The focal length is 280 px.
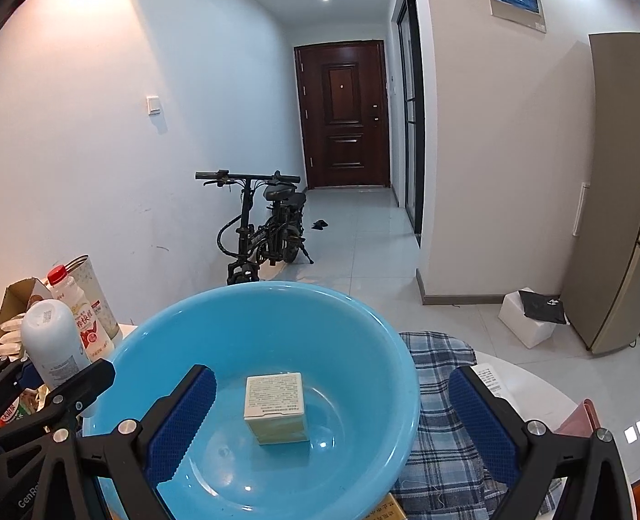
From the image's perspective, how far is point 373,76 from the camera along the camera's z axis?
306.2 centimetres

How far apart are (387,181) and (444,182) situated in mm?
2679

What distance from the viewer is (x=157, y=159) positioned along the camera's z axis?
1.07 m

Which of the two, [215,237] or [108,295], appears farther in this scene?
[215,237]

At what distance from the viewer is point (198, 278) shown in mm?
1449

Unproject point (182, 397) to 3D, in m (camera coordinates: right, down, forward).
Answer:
(-0.048, 0.046, 0.080)

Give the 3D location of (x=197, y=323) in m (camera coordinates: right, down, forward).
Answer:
(-0.151, 0.075, 0.315)

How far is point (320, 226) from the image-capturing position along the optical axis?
267.1 centimetres

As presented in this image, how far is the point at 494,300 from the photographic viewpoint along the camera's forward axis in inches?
57.00

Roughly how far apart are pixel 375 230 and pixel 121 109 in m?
2.22

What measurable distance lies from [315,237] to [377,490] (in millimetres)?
2421

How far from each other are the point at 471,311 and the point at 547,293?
0.57 meters

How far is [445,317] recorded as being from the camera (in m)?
1.43

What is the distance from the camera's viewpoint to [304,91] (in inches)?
130.35

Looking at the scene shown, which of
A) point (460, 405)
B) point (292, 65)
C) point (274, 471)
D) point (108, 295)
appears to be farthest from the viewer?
point (292, 65)

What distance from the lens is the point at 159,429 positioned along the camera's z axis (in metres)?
0.06

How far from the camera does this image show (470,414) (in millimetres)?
78

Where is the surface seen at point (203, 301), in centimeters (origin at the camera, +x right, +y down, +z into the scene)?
(-14.4, 4.8, 32.0)

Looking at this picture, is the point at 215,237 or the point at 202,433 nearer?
the point at 202,433

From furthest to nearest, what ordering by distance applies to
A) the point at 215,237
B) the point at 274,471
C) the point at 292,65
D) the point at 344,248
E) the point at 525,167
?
1. the point at 292,65
2. the point at 344,248
3. the point at 215,237
4. the point at 525,167
5. the point at 274,471

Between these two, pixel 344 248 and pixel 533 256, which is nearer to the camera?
pixel 533 256

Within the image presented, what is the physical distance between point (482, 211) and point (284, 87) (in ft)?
8.77

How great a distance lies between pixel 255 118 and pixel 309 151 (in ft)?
5.48
